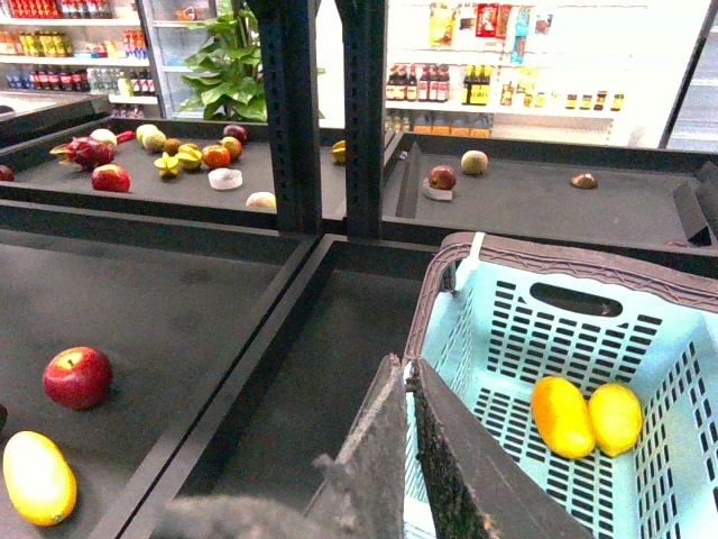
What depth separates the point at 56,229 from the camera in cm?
104.8

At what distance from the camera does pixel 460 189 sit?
4.417 ft

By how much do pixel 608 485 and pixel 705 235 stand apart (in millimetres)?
799

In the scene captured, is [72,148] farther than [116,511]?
Yes

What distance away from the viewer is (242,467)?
542 millimetres

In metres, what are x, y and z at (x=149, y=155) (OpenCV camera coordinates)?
(-0.760, -0.438, 1.620)

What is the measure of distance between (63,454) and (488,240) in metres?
0.569

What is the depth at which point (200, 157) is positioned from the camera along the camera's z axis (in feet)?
4.847

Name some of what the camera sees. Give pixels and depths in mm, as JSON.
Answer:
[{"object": "mango", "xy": [561, 416], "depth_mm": 537}, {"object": "yellow fruit", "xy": [39, 477], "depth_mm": 487}, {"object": "red apple", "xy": [76, 376], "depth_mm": 593}]

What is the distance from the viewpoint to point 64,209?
103.2 centimetres

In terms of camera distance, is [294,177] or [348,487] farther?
[294,177]

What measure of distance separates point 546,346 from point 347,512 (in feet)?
1.947

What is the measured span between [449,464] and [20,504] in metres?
0.590

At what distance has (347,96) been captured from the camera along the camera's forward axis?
789mm

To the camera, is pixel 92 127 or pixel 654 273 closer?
pixel 654 273

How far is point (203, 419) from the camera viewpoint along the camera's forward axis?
0.528 metres

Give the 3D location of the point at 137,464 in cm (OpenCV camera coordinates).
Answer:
(-27.2, 23.1, 54.6)

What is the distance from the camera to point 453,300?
1.641 ft
